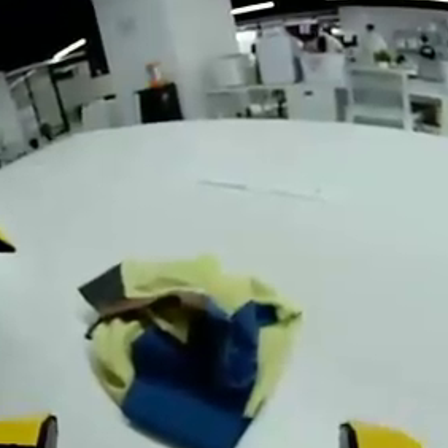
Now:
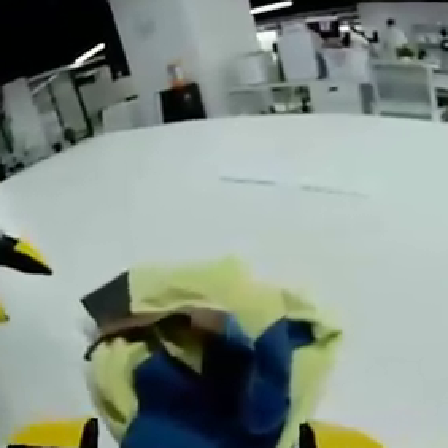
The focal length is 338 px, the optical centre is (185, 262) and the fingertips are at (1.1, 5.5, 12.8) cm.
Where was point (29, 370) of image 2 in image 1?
[32, 351]
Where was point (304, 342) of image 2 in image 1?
[269, 322]
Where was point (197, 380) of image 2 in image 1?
[184, 348]
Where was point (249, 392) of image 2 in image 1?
[224, 358]
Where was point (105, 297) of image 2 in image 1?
[101, 286]
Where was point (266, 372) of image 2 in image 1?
[238, 342]
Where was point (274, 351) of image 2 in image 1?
[244, 326]
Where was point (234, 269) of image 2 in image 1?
[210, 263]
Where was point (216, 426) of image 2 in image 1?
[199, 385]
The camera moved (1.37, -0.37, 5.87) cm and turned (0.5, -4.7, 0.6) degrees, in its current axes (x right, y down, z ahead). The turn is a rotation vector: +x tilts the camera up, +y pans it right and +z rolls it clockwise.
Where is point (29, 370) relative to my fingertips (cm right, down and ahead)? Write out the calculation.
Match in image 1: (32, 351)
Lens distortion: noticeable, but triangulation still works here
Corrected for the turn = (32, 351) rotated by (-0.5, 4.7, -0.6) degrees = (65, 353)
Disparity in x = 65 - 29 = 36 px
Pixels from centre = 65 - 185 = -120 px
Depth = (focal length * move right - pixels from centre * move ahead) / disparity = (338 * 1.37 - (-120) * 5.87) / 36 = (463.06 - (-704.4)) / 36 = 1167.46 / 36 = 32.4 cm
Right of the camera ≈ -16.8 cm
Down from the camera ≈ 11.8 cm
From the fingertips = (right, down, depth) - fingertips = (-16.8, 11.8, 32.4) - (1.1, 5.5, 12.8) = (-17.9, 6.3, 19.6) cm
Is that point where the fingertips would close? no
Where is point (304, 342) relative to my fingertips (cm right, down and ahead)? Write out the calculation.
Match in image 1: (269, 322)
Lens distortion: too large to triangulate
Estimated depth ≈ 25.2 cm
Right of the camera ≈ 9.4 cm
Down from the camera ≈ 6.4 cm
From the fingertips = (right, down, depth) - fingertips = (9.4, 6.4, 25.2) - (1.1, 5.5, 12.8) = (8.3, 0.9, 12.4) cm
Is that point where the fingertips would close? no
